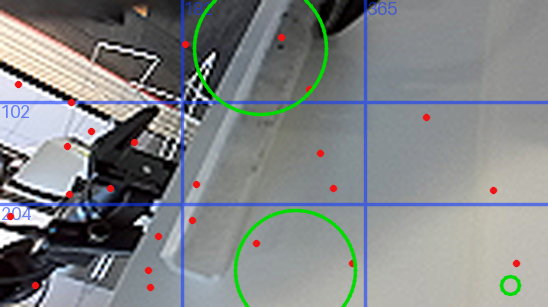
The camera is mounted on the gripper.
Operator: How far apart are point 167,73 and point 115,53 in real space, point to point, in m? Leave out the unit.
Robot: 0.43
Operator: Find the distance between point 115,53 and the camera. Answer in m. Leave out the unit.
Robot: 2.22
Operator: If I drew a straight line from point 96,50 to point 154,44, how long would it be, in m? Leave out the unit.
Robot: 0.71
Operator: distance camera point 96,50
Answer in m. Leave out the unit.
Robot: 2.30
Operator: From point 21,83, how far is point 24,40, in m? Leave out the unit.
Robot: 0.47
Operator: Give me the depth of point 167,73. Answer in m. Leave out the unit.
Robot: 2.22
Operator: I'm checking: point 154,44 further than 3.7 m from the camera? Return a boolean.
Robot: False
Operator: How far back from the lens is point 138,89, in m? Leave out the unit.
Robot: 2.53
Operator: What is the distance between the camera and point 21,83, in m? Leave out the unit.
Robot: 2.63
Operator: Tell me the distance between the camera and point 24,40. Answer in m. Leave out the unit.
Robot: 2.36
